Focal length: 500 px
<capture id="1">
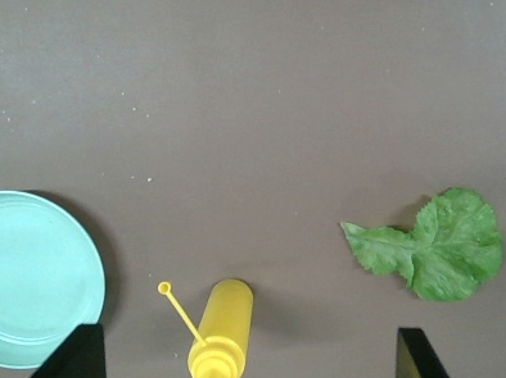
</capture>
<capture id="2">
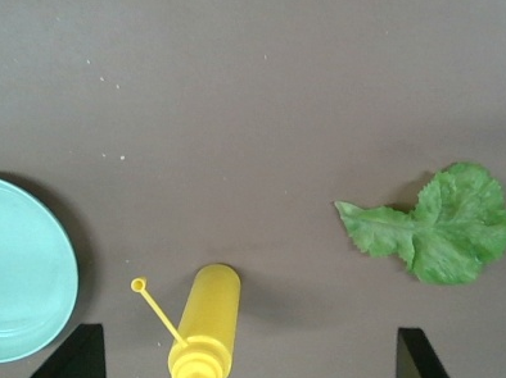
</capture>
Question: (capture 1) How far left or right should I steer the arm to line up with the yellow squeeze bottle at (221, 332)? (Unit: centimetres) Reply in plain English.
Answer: The lateral move that lines the hand up with the yellow squeeze bottle at (221, 332) is 4.3 cm to the left.

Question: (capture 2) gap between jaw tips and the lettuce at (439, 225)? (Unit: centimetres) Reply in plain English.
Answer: The gap from the gripper tips to the lettuce at (439, 225) is around 35.4 cm.

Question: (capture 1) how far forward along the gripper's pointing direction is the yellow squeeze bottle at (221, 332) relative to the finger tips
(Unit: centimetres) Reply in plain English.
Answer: Looking down the gripper's axis, the fingertips are behind the yellow squeeze bottle at (221, 332) by 24.4 cm.

